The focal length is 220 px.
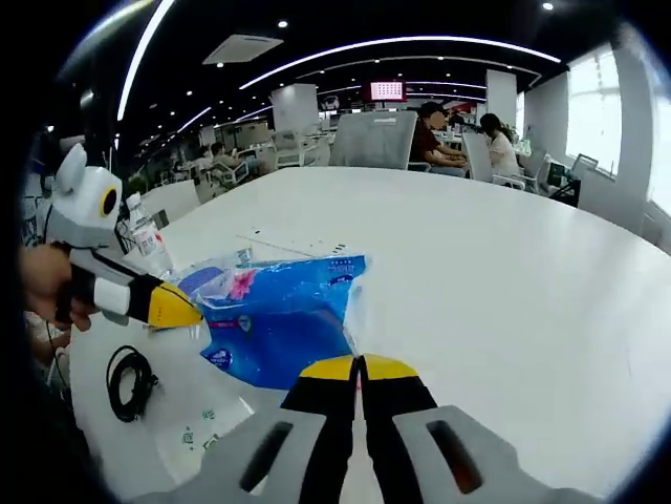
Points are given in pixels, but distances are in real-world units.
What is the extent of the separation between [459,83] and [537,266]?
6151mm

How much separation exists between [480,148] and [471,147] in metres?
0.19

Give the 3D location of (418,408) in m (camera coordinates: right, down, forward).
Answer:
(0.023, 0.053, 0.062)

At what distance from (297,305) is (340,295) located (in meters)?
0.03

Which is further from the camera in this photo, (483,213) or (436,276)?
(483,213)

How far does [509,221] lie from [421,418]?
523 millimetres

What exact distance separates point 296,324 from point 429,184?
2.200ft

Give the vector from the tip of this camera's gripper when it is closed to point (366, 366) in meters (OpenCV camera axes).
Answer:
(-0.005, -0.002, -0.030)

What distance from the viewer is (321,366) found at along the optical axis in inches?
3.72

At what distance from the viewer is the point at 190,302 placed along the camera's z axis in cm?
15.0

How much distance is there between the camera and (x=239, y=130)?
14.897ft

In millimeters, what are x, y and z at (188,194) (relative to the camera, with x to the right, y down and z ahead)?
(-1660, -625, 1712)

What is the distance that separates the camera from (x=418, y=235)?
0.39m

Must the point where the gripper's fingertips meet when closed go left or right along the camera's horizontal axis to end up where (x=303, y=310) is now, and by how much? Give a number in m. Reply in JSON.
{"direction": "left", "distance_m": 0.040}

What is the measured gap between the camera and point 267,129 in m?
4.74

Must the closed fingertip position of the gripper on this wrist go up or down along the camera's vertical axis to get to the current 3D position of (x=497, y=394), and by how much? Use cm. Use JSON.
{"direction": "down", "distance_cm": 7.2}

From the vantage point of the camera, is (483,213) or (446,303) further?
(483,213)

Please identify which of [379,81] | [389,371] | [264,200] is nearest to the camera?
[389,371]

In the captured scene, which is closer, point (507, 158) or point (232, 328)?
point (232, 328)

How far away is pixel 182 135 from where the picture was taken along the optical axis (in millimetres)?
3645

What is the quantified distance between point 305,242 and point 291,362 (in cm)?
29.2

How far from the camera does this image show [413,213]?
47.0 cm

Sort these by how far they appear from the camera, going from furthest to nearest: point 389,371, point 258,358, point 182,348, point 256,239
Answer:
1. point 256,239
2. point 182,348
3. point 258,358
4. point 389,371

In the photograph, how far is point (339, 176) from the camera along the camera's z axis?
797mm

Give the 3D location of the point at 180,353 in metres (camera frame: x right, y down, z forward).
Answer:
(-0.220, 0.123, 0.199)

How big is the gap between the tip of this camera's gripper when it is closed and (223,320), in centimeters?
10.0

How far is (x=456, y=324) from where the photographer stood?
0.726 feet
